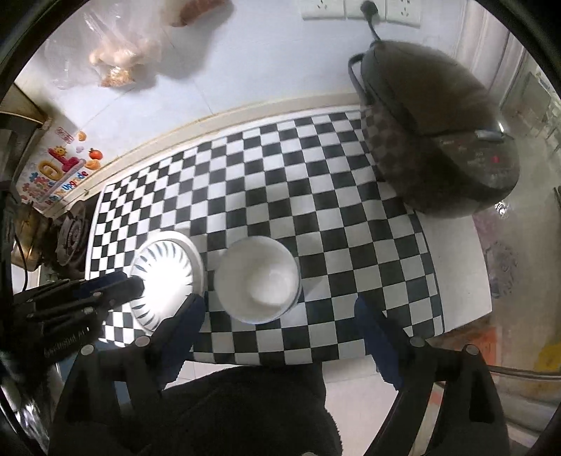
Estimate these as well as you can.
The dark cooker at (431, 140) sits 20cm from the camera.
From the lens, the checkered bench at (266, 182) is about 43cm away.
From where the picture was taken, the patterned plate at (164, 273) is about 39cm away.
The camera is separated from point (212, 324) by 36cm.
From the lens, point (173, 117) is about 46cm away.
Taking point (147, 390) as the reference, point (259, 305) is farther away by 27cm.
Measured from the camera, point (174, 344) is 8cm away.
